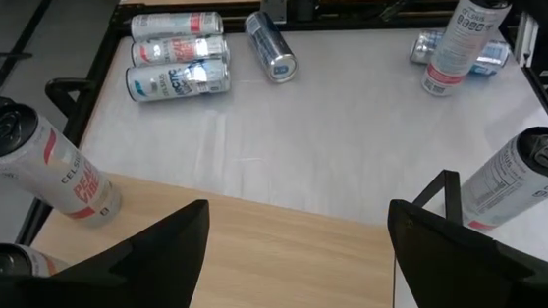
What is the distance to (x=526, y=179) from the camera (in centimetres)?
27.8

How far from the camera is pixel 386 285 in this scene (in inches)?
12.75

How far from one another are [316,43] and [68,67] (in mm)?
1757

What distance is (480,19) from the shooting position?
40.3cm

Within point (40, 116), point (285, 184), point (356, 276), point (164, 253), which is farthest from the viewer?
point (285, 184)

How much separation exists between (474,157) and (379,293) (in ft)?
0.870

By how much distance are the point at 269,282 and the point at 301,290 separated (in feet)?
0.112

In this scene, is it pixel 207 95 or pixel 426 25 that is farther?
pixel 426 25

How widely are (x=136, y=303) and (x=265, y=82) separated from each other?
50.7 cm

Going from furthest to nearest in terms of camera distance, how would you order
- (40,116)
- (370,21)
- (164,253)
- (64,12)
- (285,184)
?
(64,12) > (370,21) > (285,184) > (40,116) > (164,253)

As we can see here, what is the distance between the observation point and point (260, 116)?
19.91 inches

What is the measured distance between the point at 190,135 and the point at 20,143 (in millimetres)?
256

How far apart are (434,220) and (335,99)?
0.451 m

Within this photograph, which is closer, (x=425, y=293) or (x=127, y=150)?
(x=425, y=293)

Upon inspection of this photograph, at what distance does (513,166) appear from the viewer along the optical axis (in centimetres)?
28.5

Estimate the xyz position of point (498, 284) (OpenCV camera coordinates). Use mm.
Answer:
(44, 25, 62)

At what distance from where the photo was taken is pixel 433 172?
17.58 inches

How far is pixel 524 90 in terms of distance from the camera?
1.713ft

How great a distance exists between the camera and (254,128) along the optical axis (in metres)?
0.493

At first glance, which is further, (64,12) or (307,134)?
(64,12)

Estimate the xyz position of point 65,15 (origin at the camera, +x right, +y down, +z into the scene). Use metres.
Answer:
(-1.380, -0.918, 2.055)

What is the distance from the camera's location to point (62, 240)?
355 mm

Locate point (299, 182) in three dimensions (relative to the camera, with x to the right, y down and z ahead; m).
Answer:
(0.034, 0.040, 0.441)
